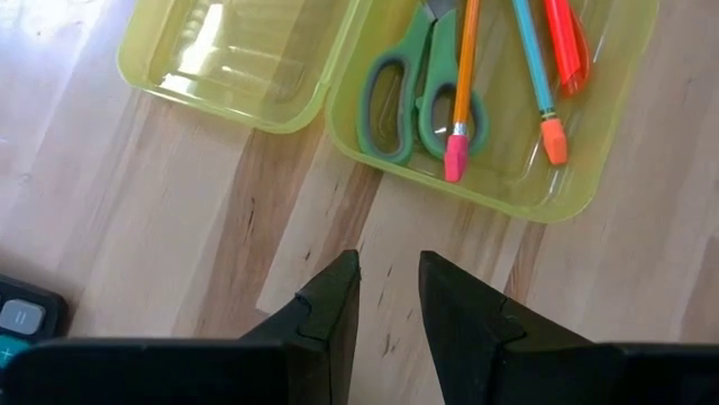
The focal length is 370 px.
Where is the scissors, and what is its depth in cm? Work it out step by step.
Location: (433, 23)
Edge pixels: (369, 71), (457, 87)
Span in pixels = √((457 - 369)² + (87 - 71)²) = 89 px
Physical span ≈ 5.2 cm
Depth = focal length × physical span / span in pixels = 370 × 5.2 / 89 = 21.6 cm
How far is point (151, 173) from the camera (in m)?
0.238
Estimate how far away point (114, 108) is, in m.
0.244
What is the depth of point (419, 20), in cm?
21.8
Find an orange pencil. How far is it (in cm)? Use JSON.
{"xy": [457, 142], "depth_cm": 20.1}
